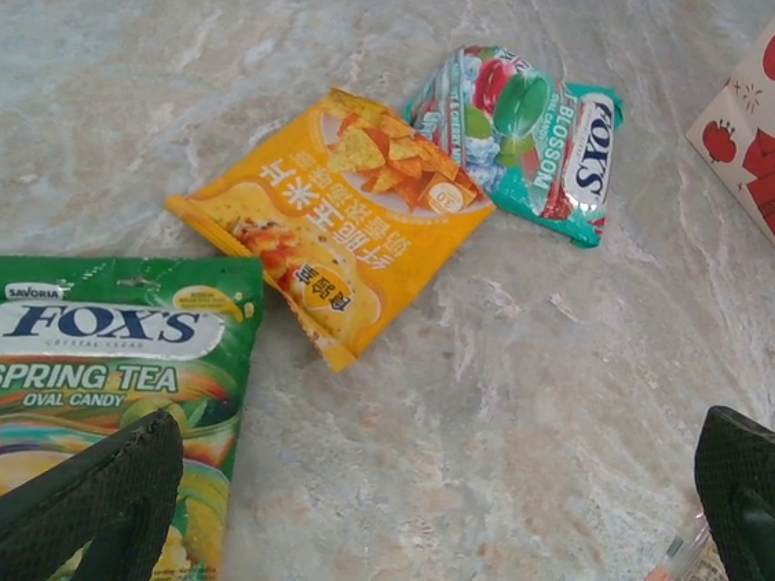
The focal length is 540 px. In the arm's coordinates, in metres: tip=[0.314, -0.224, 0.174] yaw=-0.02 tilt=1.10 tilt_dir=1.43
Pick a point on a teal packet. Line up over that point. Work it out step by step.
Teal packet: pixel (530, 134)
Going straight down, the gripper lands at: (350, 549)
Offset right in the image: about 0.093 m
Offset up in the image: about 0.235 m
Image right, in the arm's axes = (cos(yaw), sin(yaw)) = (cos(-0.02), sin(-0.02)) = (1.000, -0.020)
Image up, in the arm's axes = (-sin(yaw), cos(yaw)) = (0.020, 1.000)
Move = offset right * image right + offset up * image up = 0.093 * (1.000, -0.020) + 0.235 * (0.020, 1.000) = (0.098, 0.233) m
New position = tip + move = (0.314, -0.224) + (0.098, 0.233) = (0.412, 0.009) m
Distance to move = sqrt(0.098^2 + 0.233^2) = 0.253 m
Lined up already (within 0.02 m)? 0.253 >= 0.02, so no
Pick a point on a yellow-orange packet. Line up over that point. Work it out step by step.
Yellow-orange packet: pixel (353, 208)
Going straight down, the gripper lands at: (350, 549)
Offset right in the image: about -0.013 m
Offset up in the image: about 0.170 m
Image right, in the arm's axes = (cos(yaw), sin(yaw)) = (cos(-0.02), sin(-0.02)) = (1.000, -0.020)
Image up, in the arm's axes = (-sin(yaw), cos(yaw)) = (0.020, 1.000)
Move = offset right * image right + offset up * image up = -0.013 * (1.000, -0.020) + 0.170 * (0.020, 1.000) = (-0.010, 0.170) m
New position = tip + move = (0.314, -0.224) + (-0.010, 0.170) = (0.304, -0.054) m
Distance to move = sqrt((-0.010)^2 + 0.170^2) = 0.170 m
Lined up already (within 0.02 m)? 0.170 >= 0.02, so no
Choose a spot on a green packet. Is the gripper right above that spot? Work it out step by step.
Green packet: pixel (108, 340)
Going straight down, the gripper lands at: (350, 549)
Offset right in the image: about -0.113 m
Offset up in the image: about 0.075 m
Image right, in the arm's axes = (cos(yaw), sin(yaw)) = (cos(-0.02), sin(-0.02)) = (1.000, -0.020)
Image up, in the arm's axes = (-sin(yaw), cos(yaw)) = (0.020, 1.000)
Move = offset right * image right + offset up * image up = -0.113 * (1.000, -0.020) + 0.075 * (0.020, 1.000) = (-0.112, 0.077) m
New position = tip + move = (0.314, -0.224) + (-0.112, 0.077) = (0.202, -0.147) m
Distance to move = sqrt((-0.112)^2 + 0.077^2) = 0.136 m
Lined up (within 0.02 m)? 0.136 >= 0.02, so no
